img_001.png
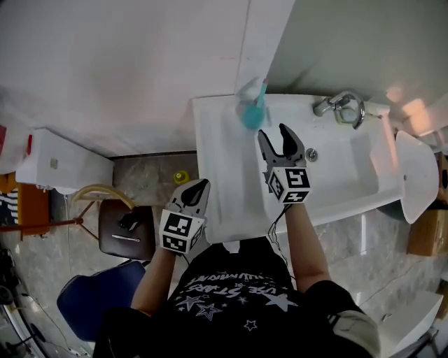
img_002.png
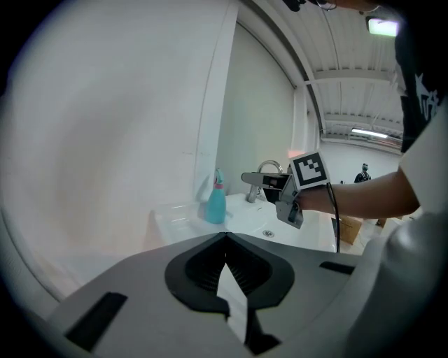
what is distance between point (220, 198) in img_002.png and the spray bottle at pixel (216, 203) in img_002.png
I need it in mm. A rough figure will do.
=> 22 millimetres
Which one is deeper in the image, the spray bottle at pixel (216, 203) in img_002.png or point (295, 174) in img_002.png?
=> the spray bottle at pixel (216, 203) in img_002.png
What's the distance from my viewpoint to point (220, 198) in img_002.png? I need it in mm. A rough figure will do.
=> 387 millimetres
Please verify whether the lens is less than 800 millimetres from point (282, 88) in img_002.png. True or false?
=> false
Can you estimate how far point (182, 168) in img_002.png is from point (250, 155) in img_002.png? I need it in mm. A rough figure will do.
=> 629 millimetres
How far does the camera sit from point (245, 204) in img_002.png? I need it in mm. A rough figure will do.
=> 578 millimetres
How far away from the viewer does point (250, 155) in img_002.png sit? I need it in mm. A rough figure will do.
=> 860 millimetres
